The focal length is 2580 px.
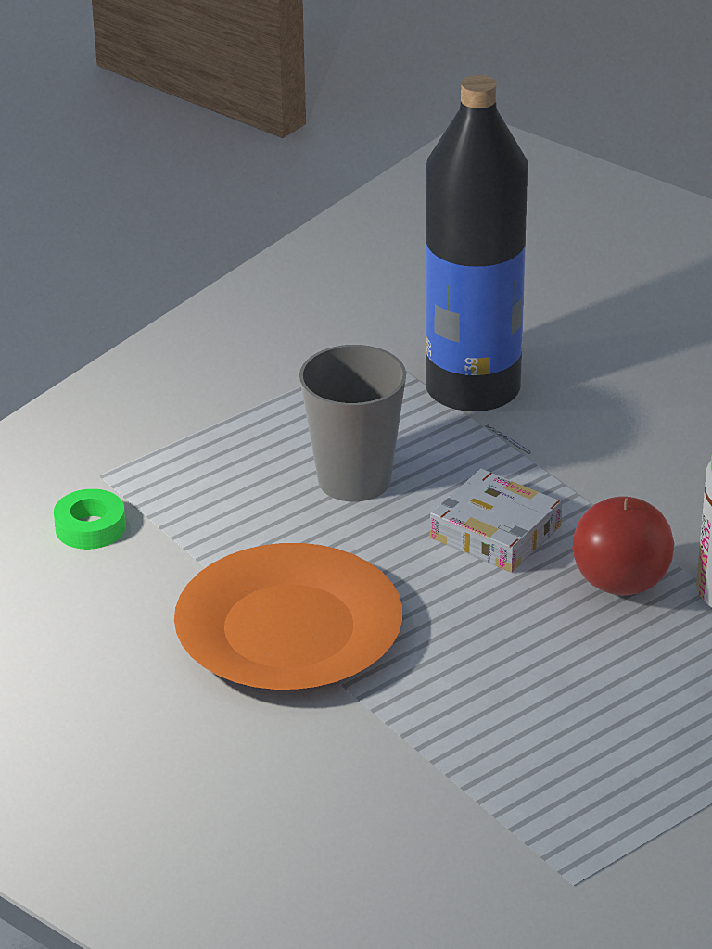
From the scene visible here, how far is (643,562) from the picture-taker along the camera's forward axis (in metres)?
2.08

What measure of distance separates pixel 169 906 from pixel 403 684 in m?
0.29

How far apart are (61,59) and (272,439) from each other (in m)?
2.44

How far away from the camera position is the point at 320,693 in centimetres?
203.8

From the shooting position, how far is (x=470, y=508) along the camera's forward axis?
7.157ft

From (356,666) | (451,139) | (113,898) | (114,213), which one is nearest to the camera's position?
(113,898)

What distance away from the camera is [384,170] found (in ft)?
14.01

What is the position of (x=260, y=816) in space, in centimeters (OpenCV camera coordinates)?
(-7.1, 25.6, 192.7)

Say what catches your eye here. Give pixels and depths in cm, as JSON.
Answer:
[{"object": "plate", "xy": [288, 615], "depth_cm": 210.7}]

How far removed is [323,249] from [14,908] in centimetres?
91.3

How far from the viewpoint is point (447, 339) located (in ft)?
7.56

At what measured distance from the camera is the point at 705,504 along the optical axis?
6.784ft

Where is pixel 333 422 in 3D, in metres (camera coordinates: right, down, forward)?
(-0.019, -0.044, 2.176)

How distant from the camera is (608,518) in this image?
209.2 centimetres

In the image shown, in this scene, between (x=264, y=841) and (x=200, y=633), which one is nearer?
(x=264, y=841)

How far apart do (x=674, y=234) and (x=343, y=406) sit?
570 millimetres

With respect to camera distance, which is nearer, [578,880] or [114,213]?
[578,880]

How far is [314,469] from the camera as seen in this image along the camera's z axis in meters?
2.27
